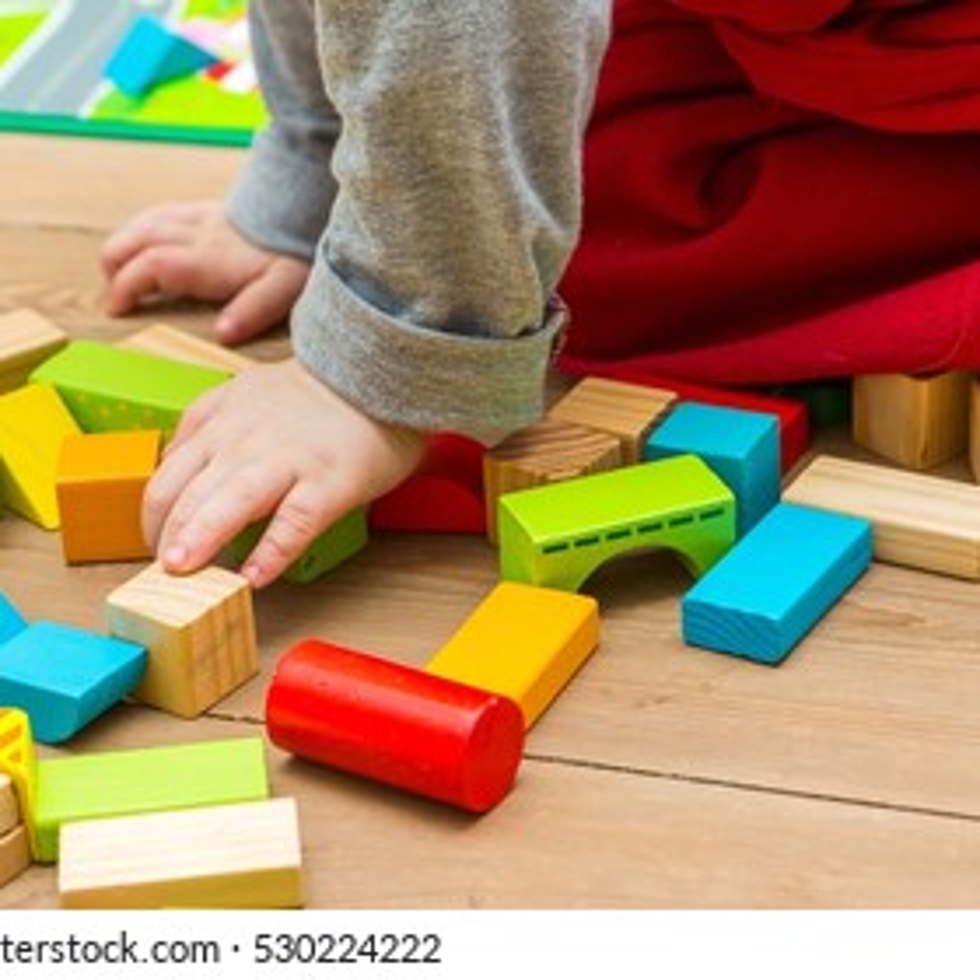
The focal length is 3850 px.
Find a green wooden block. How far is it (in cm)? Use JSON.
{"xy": [145, 782], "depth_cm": 88.4}
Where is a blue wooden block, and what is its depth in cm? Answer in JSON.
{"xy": [775, 582], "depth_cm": 93.7}
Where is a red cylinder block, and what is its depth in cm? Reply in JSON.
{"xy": [397, 726], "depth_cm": 87.8}
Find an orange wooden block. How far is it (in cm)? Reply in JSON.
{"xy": [106, 495], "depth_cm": 99.2}
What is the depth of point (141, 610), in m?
0.927
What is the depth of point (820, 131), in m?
1.031
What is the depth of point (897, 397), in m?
1.011
